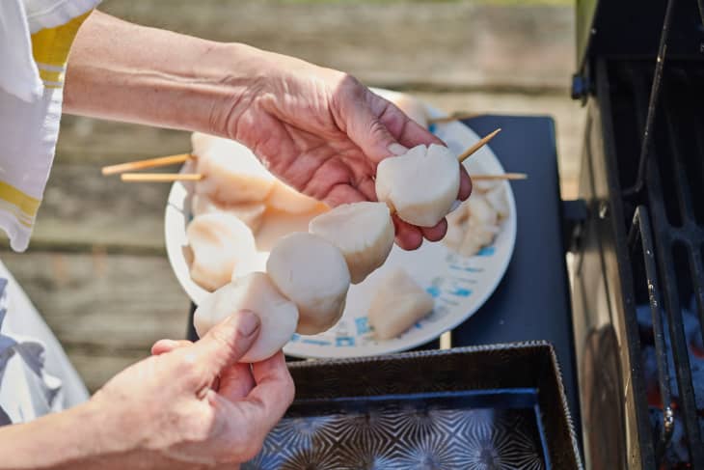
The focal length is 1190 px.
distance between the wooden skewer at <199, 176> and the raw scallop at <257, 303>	8.3 inches
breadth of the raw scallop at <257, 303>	1.9 inches
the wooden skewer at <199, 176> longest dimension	10.8 inches
